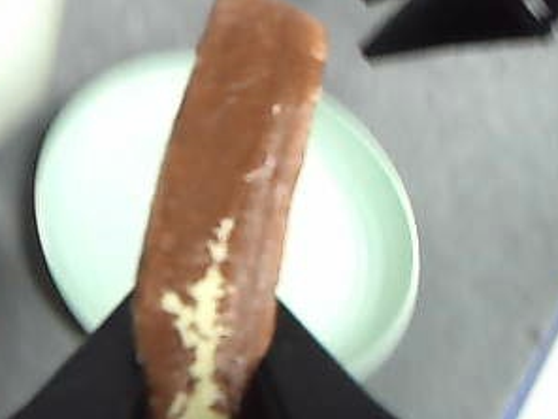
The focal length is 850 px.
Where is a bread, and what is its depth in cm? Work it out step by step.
Position in the image: (234, 153)
Opposite edges: (145, 235), (280, 261)
Size in pixels = √((280 − 145)² + (261 − 235)²) = 137 px
Actual size ≈ 1.4 cm
Distance from the camera = focal length × actual size ÷ size in pixels = 850 × 1.4 ÷ 137 = 8.7 cm
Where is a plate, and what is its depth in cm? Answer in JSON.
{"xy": [347, 278], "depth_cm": 45.7}
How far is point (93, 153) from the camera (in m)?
0.468
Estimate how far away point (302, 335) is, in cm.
10.0
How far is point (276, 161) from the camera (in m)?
0.087
